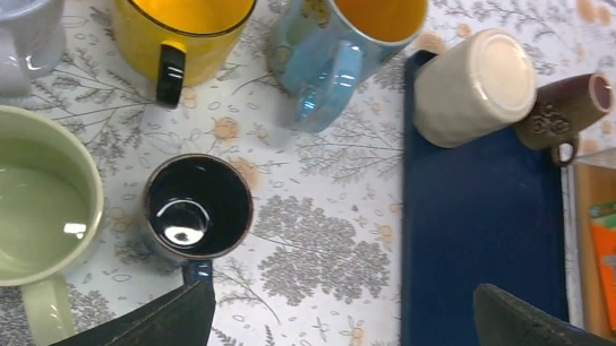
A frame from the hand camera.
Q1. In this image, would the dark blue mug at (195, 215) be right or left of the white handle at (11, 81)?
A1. Right

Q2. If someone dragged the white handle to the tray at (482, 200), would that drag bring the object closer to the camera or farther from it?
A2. Farther

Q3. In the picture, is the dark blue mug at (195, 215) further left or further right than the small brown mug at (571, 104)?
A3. Left

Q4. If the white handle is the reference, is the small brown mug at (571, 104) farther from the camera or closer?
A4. Farther

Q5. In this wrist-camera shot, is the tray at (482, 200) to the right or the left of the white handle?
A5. Right

